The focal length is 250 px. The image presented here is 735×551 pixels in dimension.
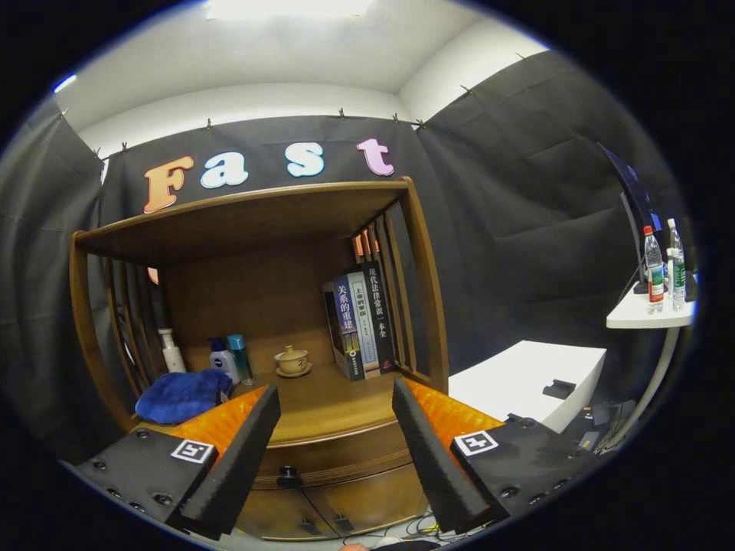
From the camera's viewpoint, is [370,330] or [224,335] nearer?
[370,330]

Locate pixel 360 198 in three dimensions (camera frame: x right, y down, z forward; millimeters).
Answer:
(-8, -147, 402)

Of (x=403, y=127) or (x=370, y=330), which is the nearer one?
(x=370, y=330)

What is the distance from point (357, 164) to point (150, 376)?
4.495ft

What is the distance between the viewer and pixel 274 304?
0.644 metres

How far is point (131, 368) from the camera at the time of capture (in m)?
0.280

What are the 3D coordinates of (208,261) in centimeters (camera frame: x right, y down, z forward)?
(-43.7, -5.0, 59.6)

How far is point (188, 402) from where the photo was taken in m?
0.300

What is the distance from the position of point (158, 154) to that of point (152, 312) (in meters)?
1.110

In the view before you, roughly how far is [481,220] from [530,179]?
40.1cm

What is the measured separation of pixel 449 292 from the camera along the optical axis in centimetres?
121.5

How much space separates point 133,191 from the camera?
2.509 ft

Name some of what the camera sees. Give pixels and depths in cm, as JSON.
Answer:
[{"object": "countertop", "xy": [325, 409], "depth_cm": 37.7}, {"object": "shut drawer", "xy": [325, 465], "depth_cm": 29.8}]

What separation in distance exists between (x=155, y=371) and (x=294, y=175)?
1.104 meters

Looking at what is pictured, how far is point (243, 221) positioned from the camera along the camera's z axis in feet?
1.268

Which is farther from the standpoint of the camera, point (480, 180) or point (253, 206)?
point (480, 180)

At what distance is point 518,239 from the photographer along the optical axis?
1072 mm

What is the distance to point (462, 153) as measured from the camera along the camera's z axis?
1275 mm
